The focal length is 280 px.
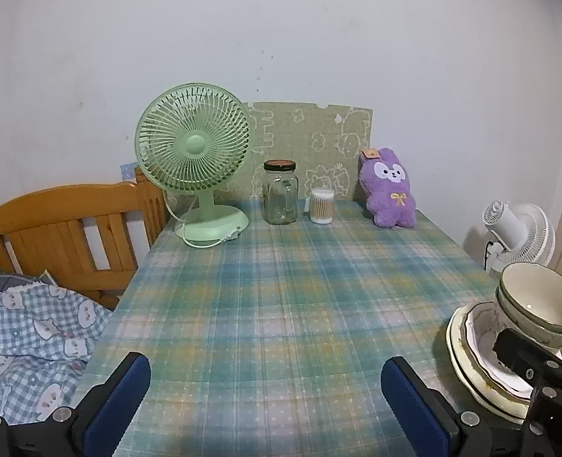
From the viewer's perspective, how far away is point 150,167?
1.540 feet

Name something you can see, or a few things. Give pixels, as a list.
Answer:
- bowls [536,303]

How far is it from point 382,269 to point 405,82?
0.545 meters

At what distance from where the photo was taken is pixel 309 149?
728mm

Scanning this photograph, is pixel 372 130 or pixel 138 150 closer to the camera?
pixel 138 150

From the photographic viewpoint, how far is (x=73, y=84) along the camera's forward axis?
0.562 metres

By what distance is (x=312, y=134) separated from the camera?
71.2 cm

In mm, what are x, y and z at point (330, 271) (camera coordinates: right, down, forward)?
(86, 72, 479)

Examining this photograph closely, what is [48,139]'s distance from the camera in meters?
0.609

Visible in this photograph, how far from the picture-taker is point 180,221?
0.629 metres

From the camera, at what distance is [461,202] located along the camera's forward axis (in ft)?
2.694

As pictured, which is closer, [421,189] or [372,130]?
[372,130]

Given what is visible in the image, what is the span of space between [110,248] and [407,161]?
0.924 meters

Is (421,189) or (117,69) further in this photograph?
(421,189)

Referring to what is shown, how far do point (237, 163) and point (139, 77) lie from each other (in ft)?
1.317

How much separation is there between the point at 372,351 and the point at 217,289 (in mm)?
250

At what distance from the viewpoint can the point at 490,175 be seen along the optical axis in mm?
787

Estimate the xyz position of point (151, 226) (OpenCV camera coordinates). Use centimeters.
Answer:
(-35.7, -1.3, 73.0)
